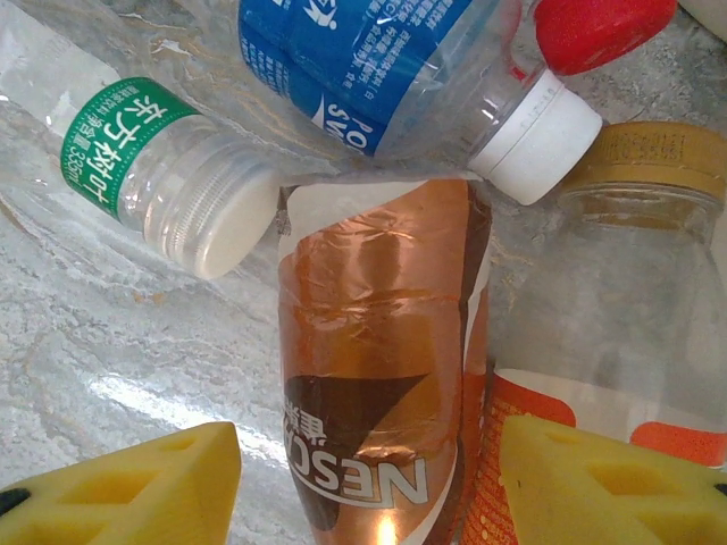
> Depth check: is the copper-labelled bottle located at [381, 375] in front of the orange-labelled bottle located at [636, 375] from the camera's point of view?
Yes.
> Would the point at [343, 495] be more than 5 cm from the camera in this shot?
Yes.
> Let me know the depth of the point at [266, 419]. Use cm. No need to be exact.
It's 16 cm away.
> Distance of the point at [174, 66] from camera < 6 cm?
No.
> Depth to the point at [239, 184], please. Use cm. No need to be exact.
Approximately 11 cm.
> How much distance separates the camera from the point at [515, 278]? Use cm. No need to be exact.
Its depth is about 15 cm.
